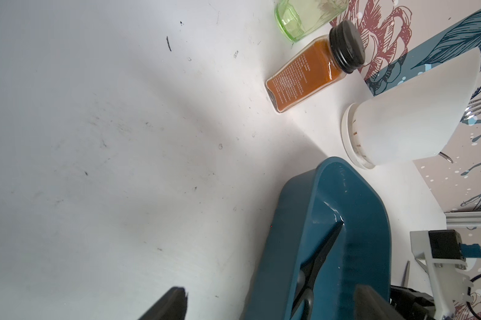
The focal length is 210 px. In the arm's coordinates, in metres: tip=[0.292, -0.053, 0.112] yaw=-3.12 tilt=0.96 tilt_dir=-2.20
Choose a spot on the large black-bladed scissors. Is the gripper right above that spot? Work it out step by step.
Large black-bladed scissors: at (310, 269)
Going straight down, the gripper lands at: (191, 266)
Offset right in the image: about 0.138 m
Offset up in the image: about -0.014 m
Image right, in the arm's axes = (cos(yaw), sin(yaw)) = (cos(-3.12), sin(-3.12)) = (-1.000, -0.022)
Image up, in the arm's axes = (-sin(yaw), cos(yaw)) = (0.022, -1.000)
Move = offset right * image right + offset up * image up = 0.138 * (-1.000, -0.022) + (-0.014) * (0.022, -1.000) = (-0.138, 0.011) m
Target = tip + move = (0.292, -0.053) + (-0.138, 0.011) = (0.154, -0.042) m
Distance to move = sqrt((-0.138)^2 + 0.011^2) = 0.138 m
Lined up (within 0.02 m)? 0.138 >= 0.02, so no
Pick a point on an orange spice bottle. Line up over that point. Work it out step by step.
Orange spice bottle: at (332, 56)
Going straight down, the gripper lands at: (191, 266)
Offset right in the image: about 0.083 m
Offset up in the image: about 0.179 m
Image right, in the arm's axes = (cos(yaw), sin(yaw)) = (cos(-3.12), sin(-3.12)) = (-1.000, -0.022)
Image up, in the arm's axes = (-sin(yaw), cos(yaw)) = (0.022, -1.000)
Move = offset right * image right + offset up * image up = 0.083 * (-1.000, -0.022) + 0.179 * (0.022, -1.000) = (-0.079, -0.181) m
Target = tip + move = (0.292, -0.053) + (-0.079, -0.181) = (0.213, -0.234) m
Distance to move = sqrt((-0.079)^2 + (-0.181)^2) = 0.197 m
Lined up before moving (within 0.02 m)? 0.197 >= 0.02, so no
